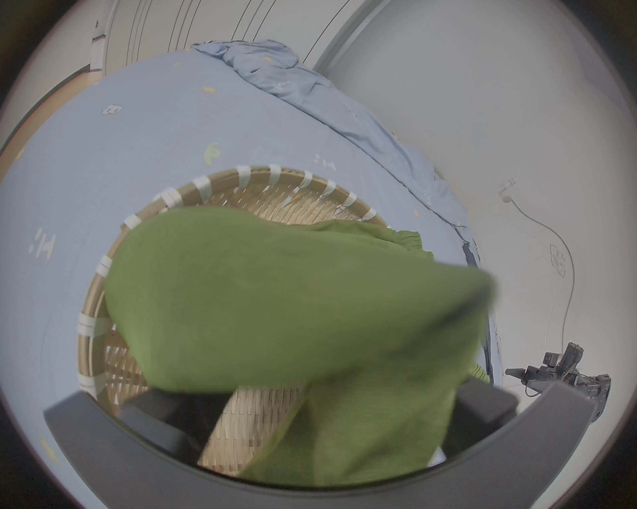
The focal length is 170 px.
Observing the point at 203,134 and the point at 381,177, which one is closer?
the point at 203,134

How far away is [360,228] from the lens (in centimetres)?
17.4

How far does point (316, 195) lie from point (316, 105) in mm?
418

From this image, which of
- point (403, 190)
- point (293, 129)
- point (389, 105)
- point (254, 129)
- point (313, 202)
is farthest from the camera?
point (389, 105)

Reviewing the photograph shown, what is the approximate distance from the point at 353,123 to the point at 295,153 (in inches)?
11.36

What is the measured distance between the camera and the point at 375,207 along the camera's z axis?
0.340 m

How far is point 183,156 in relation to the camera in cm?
16.1

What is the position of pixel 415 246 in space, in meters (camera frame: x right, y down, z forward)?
(0.108, -0.009, 0.176)

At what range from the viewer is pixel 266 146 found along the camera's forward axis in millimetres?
243

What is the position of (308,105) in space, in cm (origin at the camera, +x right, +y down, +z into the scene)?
(-2.5, -39.2, 36.3)

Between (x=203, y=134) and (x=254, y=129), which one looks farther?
(x=254, y=129)

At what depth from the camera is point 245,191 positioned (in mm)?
116

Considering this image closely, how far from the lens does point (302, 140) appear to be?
0.304 metres

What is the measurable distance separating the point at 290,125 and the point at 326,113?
160 mm

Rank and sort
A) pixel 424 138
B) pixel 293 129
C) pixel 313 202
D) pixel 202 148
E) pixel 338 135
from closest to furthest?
pixel 313 202
pixel 202 148
pixel 293 129
pixel 338 135
pixel 424 138

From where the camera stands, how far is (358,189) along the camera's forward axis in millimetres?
332

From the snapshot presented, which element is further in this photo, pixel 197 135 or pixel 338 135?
pixel 338 135

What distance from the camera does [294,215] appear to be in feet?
0.530

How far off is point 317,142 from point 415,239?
0.295m

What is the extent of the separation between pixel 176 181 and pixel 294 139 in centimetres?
23.1

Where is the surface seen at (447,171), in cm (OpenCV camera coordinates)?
(127.9, -81.9, 134.8)

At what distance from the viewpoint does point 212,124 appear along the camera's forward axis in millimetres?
203

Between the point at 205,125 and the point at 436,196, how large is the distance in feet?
2.551
